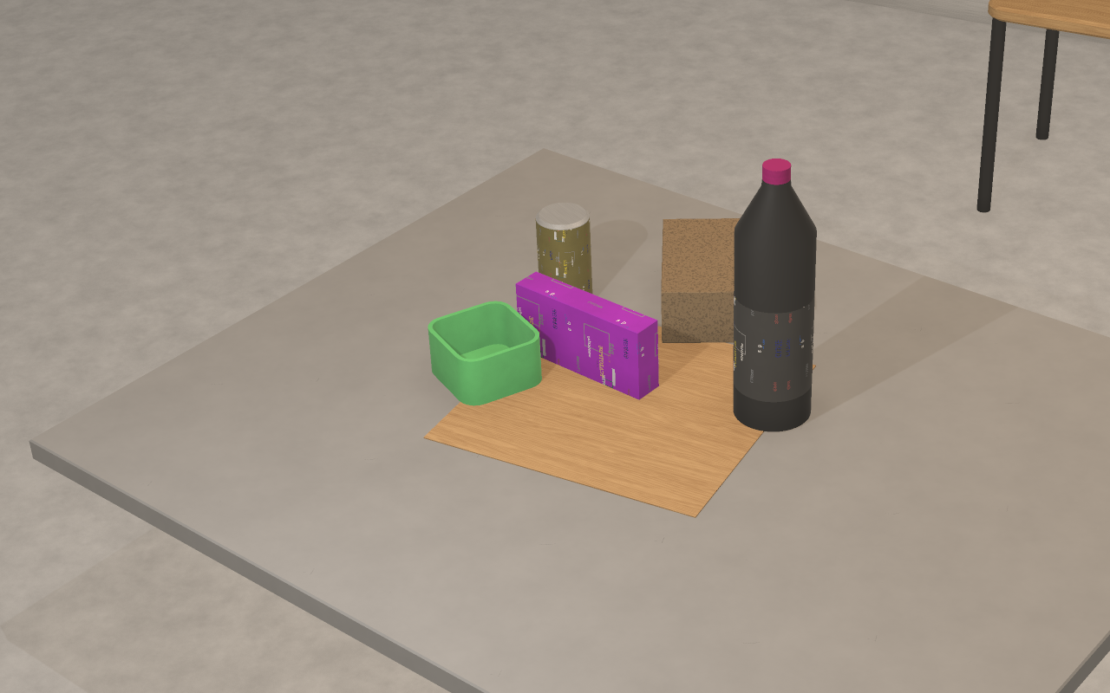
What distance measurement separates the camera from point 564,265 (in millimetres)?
2364

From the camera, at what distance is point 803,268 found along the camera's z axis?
206.3 centimetres

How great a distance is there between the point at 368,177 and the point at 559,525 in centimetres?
238.9

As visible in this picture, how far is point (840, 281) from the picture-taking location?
244.0cm

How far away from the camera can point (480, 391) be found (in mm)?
2226

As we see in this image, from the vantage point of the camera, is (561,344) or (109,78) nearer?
(561,344)

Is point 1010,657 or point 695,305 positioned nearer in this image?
point 1010,657

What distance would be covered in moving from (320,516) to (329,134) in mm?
2552

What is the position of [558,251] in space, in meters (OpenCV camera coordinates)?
(0.005, -0.115, 2.355)

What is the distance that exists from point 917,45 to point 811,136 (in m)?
0.580

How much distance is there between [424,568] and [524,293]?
0.427 metres

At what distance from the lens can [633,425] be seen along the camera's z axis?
218.6 centimetres

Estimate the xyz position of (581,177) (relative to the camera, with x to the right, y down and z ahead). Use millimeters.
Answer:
(37, -237, 2713)

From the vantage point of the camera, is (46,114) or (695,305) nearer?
(695,305)

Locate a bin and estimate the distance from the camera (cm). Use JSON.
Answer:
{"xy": [480, 341], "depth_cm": 232.9}

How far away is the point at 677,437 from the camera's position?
7.093 ft

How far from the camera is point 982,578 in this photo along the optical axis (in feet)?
6.348

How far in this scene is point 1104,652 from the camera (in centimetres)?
186.3

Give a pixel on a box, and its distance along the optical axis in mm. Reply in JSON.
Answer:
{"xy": [697, 281], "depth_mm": 2312}
